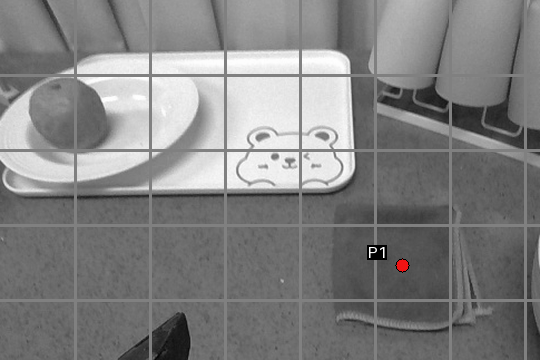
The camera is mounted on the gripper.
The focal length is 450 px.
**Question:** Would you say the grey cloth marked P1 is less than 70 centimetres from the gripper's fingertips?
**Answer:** yes

